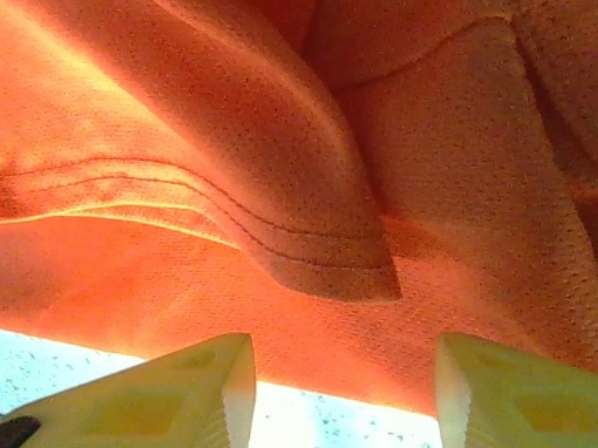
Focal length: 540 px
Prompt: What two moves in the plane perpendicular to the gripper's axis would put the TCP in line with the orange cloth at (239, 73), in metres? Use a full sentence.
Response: The in-plane displacement from the gripper axis to the orange cloth at (239, 73) amounts to 0.019 m left and 0.044 m up.

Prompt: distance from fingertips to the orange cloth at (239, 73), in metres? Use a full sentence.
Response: The gap from the gripper tips to the orange cloth at (239, 73) is around 0.054 m.

